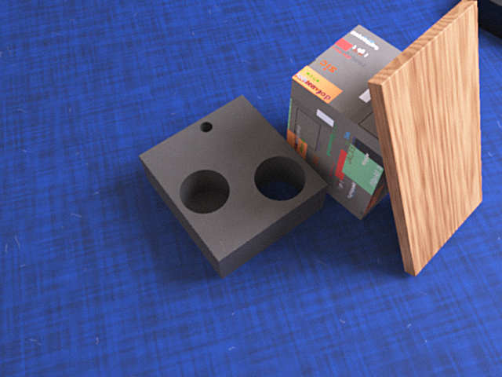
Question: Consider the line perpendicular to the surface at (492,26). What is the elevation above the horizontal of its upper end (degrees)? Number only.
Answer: 0

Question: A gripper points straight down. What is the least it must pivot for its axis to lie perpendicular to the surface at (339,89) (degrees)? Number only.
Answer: 0

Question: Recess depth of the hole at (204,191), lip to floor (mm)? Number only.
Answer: 39

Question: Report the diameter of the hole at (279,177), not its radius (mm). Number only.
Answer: 44

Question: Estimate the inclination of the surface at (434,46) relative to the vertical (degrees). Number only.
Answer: 27

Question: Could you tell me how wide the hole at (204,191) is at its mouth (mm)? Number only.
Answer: 43

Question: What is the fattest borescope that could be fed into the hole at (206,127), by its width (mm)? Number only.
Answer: 12

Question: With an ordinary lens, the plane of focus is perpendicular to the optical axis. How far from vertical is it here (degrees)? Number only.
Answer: 61

